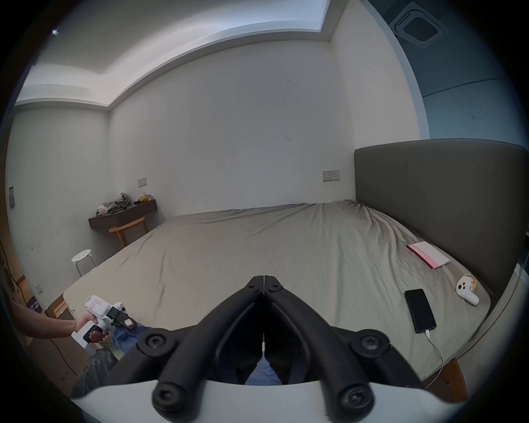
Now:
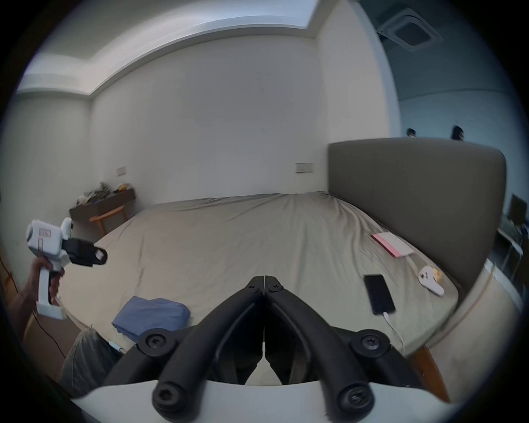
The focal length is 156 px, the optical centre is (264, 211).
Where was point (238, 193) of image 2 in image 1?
[263, 204]
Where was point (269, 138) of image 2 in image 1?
[294, 147]
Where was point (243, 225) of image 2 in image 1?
[272, 239]
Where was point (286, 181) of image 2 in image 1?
[313, 190]
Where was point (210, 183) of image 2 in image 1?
[234, 194]
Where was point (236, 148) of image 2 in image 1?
[260, 158]
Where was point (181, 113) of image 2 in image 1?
[202, 123]
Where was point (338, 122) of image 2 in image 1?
[362, 126]
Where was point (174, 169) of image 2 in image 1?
[196, 180]
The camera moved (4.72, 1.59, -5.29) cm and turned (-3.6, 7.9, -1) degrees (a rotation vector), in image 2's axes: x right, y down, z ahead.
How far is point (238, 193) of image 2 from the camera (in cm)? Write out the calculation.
In image 1: (263, 204)
Lens distortion: small
Without the rotation = (263, 204) rotated by (3.6, -7.9, 1) degrees = (241, 194)
Parallax in x = 241 − 238 = 3 px, too small to triangulate
Estimated depth ≈ 155.5 cm
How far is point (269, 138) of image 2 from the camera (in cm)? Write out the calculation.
In image 1: (294, 147)
Lens distortion: too large to triangulate
Estimated depth ≈ 139.0 cm
